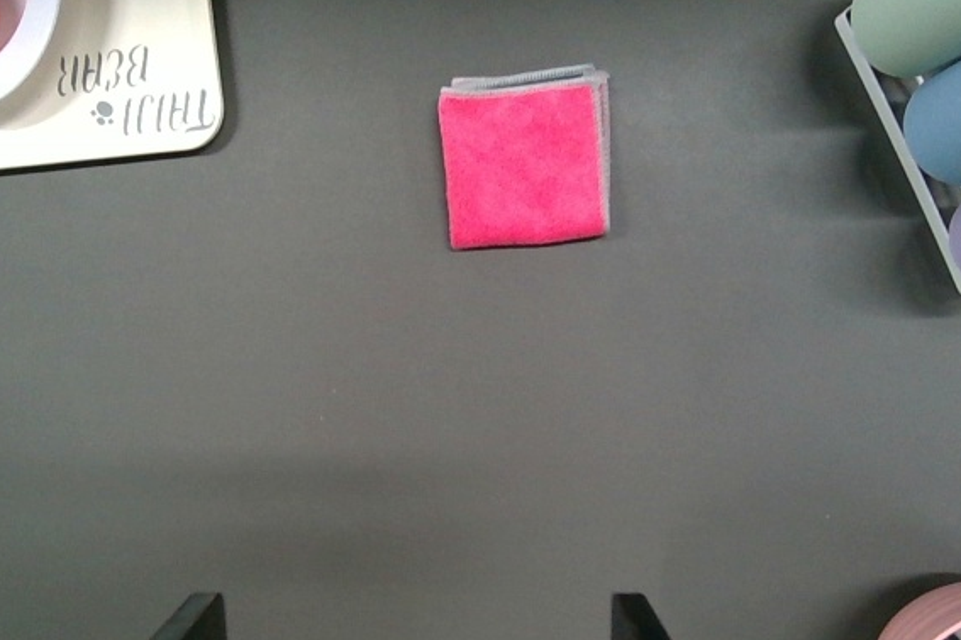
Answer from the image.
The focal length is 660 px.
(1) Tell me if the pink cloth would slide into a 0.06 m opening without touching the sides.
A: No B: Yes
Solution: A
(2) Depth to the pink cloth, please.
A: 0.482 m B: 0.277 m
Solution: A
